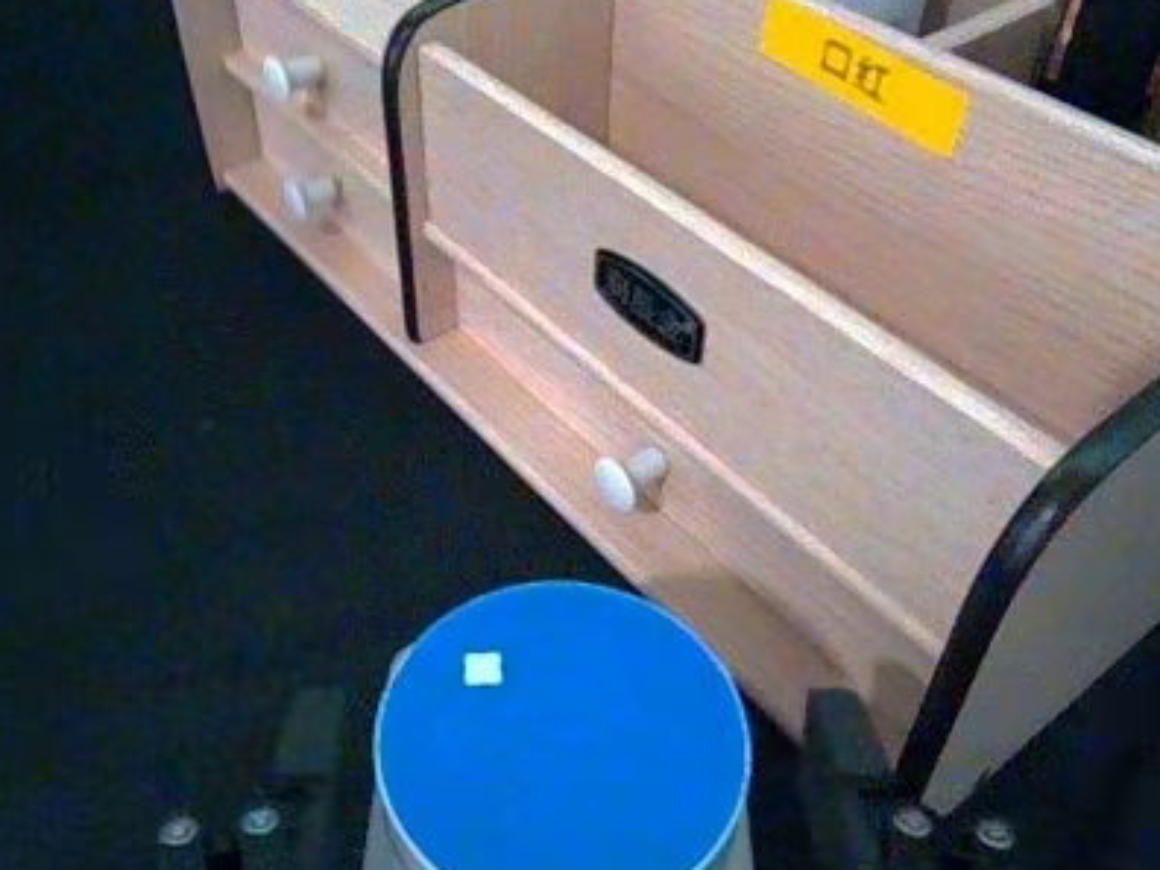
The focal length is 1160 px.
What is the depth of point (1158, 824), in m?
0.209
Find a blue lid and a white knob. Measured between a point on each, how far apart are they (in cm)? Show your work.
Blue lid: at (560, 733), depth ≈ 16.3 cm
White knob: at (631, 484), depth ≈ 24.1 cm
Gap across the image ≈ 3.2 cm
Depth gap = 24.1 - 16.3 = 7.8 cm
Straight-line distance = sqrt(gap across the image^2 + depth gap^2) = sqrt(3.2^2 + 7.8^2) = 8.4 cm
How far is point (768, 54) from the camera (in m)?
0.244
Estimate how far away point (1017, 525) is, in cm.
14.9
